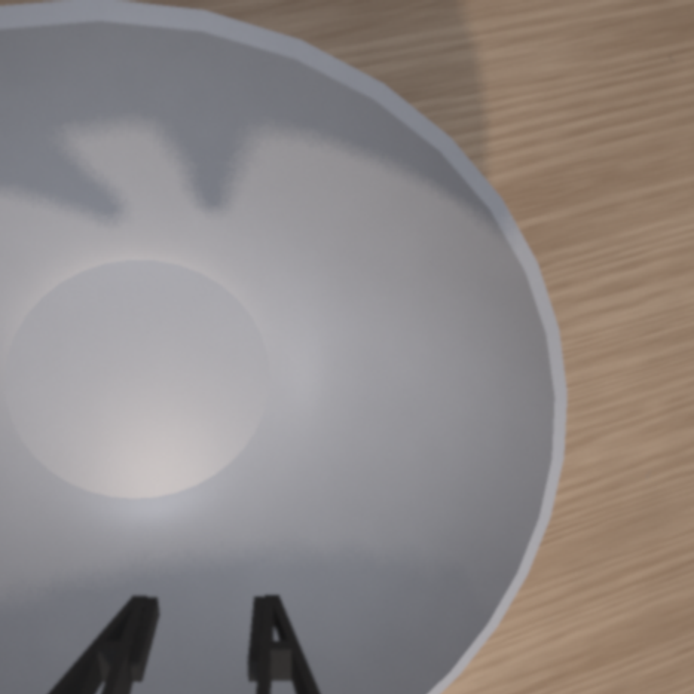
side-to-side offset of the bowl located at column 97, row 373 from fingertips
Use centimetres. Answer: 4 to the left
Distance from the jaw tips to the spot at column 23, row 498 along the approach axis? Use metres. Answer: 0.07
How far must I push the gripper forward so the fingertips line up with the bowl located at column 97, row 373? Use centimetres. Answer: 8
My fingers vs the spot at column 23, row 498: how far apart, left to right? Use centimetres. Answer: 6 to the left
